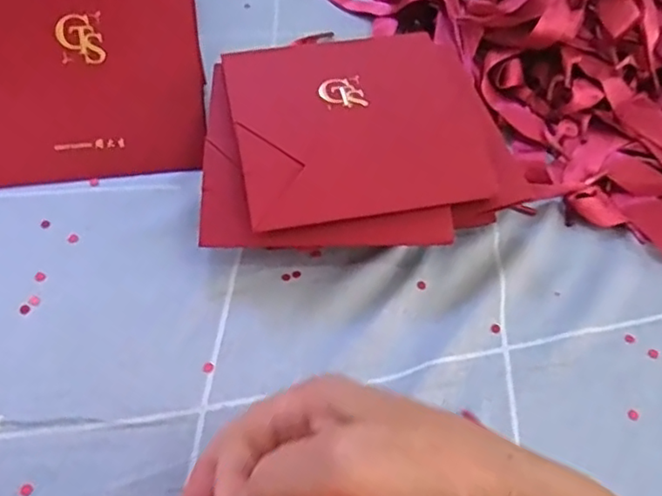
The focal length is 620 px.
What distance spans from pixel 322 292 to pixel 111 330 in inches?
4.57

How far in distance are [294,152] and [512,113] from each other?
0.608 feet

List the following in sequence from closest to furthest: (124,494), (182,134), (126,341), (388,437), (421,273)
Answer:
(388,437), (124,494), (126,341), (421,273), (182,134)

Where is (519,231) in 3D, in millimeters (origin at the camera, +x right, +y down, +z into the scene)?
(119, -11, 391)

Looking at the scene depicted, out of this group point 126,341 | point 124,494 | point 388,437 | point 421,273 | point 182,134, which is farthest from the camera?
point 182,134

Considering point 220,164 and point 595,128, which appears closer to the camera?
point 220,164

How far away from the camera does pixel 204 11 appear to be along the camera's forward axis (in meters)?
0.498

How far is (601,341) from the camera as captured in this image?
0.350 meters

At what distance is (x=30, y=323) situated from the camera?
12.85 inches

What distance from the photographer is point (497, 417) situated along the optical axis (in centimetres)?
31.9

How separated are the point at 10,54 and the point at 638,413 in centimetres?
41.9

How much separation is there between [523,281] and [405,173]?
9.6 centimetres

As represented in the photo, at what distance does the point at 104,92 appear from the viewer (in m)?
0.392

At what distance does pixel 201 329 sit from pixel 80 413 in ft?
0.236

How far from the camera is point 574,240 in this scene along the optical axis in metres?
0.390

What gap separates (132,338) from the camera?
325 millimetres

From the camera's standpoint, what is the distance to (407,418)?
0.680ft

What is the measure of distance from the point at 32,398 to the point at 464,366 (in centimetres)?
22.1

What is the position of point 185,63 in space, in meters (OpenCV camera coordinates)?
(-0.095, -0.120, 0.404)

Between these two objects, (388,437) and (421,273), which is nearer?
(388,437)

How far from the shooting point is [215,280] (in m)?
0.351

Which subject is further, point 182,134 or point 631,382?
point 182,134

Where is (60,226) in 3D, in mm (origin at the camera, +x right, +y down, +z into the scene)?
(-159, -13, 363)
